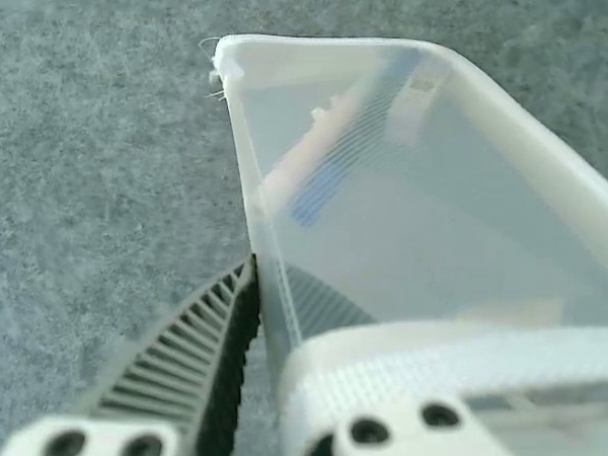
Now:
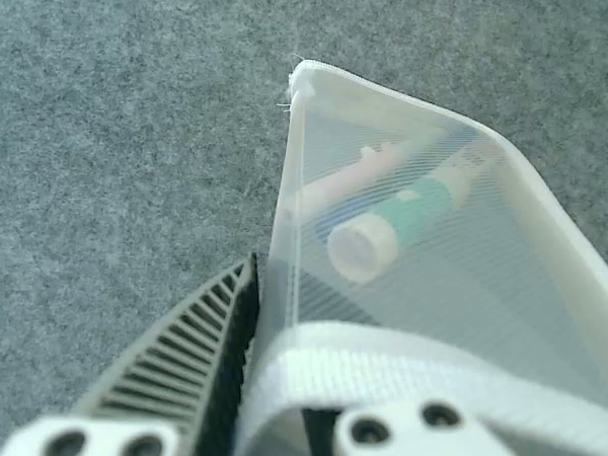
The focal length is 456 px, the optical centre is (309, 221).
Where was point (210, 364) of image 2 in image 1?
on the gripper
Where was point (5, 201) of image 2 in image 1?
out of view
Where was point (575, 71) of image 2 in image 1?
out of view
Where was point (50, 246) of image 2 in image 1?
out of view
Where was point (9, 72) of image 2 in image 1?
out of view
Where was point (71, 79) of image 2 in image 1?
out of view
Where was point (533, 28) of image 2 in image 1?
out of view
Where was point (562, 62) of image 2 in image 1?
out of view
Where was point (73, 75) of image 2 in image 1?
out of view
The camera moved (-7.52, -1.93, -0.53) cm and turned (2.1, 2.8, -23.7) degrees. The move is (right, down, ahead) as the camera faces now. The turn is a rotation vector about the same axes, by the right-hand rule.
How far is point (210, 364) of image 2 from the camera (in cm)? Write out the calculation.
Same point in image 1: it moves with the camera, so can't triangulate
Depth ≈ 9.4 cm
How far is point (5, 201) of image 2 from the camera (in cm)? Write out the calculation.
Same point in image 1: out of view, so can't triangulate
Depth ≈ 23.3 cm
